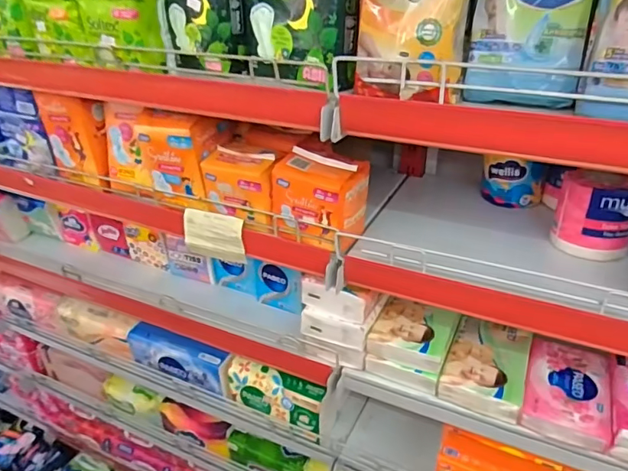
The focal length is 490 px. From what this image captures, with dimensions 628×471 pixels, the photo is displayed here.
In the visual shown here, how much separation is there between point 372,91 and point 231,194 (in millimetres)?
242

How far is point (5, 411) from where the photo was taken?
162.2cm

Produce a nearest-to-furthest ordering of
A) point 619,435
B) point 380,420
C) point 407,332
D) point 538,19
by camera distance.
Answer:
point 538,19, point 619,435, point 407,332, point 380,420

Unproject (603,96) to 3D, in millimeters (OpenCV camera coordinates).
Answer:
(253, -121, 419)

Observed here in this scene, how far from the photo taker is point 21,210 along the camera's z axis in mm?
1068

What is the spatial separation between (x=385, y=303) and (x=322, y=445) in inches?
11.56

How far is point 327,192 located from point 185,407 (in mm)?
693

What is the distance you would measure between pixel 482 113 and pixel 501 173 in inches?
4.22

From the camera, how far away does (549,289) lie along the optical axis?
0.52m

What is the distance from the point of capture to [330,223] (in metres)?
0.61

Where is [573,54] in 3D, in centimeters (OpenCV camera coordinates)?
(24.6, -17.1, 45.6)

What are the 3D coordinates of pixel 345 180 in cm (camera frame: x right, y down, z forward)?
(3.8, -6.7, 58.7)

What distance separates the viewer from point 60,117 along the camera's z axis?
75.6 cm

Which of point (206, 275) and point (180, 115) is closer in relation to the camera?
point (180, 115)

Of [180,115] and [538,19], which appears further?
[180,115]

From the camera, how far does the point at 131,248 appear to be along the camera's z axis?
3.179 ft

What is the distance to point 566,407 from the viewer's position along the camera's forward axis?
24.22 inches

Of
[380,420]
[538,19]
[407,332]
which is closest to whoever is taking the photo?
[538,19]

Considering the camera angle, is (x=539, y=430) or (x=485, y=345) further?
(x=485, y=345)

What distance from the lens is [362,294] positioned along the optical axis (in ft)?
2.18

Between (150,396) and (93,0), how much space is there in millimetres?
811

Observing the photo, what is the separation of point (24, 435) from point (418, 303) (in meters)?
1.34

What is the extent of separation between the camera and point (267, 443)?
3.235ft
